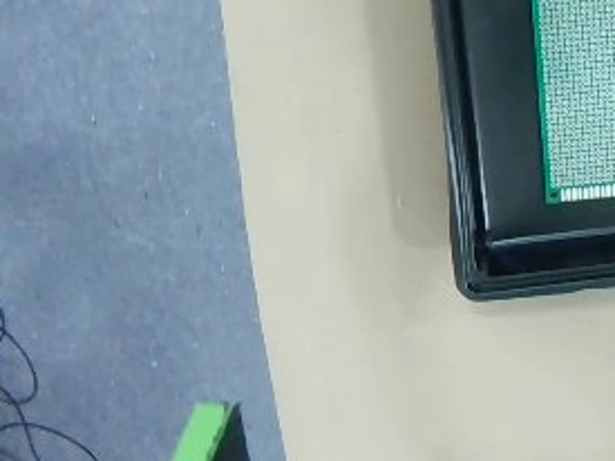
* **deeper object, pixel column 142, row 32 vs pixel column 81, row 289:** pixel column 81, row 289
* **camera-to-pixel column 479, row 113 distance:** 0.3 meters
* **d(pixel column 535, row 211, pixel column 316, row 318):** 0.1 meters
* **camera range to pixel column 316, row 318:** 0.4 meters
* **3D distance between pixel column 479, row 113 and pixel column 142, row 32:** 1.0 meters
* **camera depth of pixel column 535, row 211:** 0.3 meters
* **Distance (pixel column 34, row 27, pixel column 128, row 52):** 0.2 meters
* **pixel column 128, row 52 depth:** 1.3 meters
